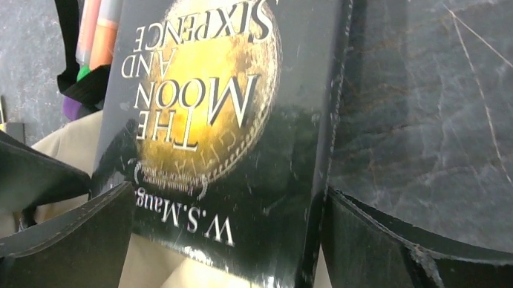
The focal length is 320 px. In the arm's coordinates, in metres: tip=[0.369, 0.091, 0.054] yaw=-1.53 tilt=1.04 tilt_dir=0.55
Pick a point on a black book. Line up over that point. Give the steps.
Black book: at (225, 81)
Going straight down, the gripper lands at: (223, 187)
Error right in the picture ≈ -0.001 m
Error up in the picture ≈ 0.049 m
Picture right, in the arm's axes = (cos(yaw), sin(yaw)) = (cos(-1.53), sin(-1.53)) = (0.041, -0.999)
Picture up, in the arm's axes = (-sin(yaw), cos(yaw)) = (0.999, 0.041)
Move = error right × picture right + error up × picture up = -0.001 × (0.041, -0.999) + 0.049 × (0.999, 0.041) = (0.049, 0.003) m
Target = tip + move = (0.369, 0.091) + (0.049, 0.003) = (0.418, 0.094) m
Distance to move = √(0.049² + 0.003²) = 0.049 m
Lined up before the move (within 0.02 m)? 0.049 ≥ 0.02, so no
